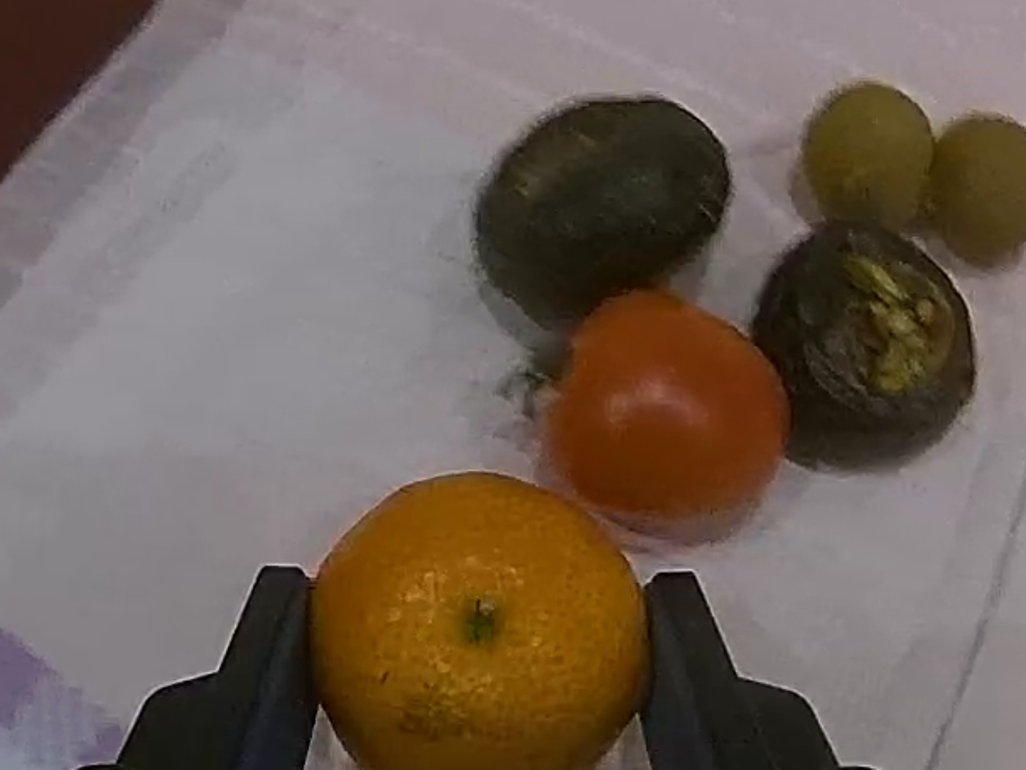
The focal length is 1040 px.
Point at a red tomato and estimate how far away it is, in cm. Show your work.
Pixel: (669, 414)
Edges: (561, 380), (782, 448)
Size in the image = √((782 - 561)² + (448 - 380)²) = 231 px
Actual size ≈ 3.1 cm
Depth = focal length × actual size / size in the image = 1040 × 3.1 / 231 = 14.0 cm
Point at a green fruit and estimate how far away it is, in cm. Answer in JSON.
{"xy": [866, 140], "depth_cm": 16.3}
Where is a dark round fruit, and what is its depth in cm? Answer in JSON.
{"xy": [866, 331], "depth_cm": 14.3}
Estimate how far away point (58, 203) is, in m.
0.186
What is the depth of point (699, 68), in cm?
19.7
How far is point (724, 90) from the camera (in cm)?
19.4
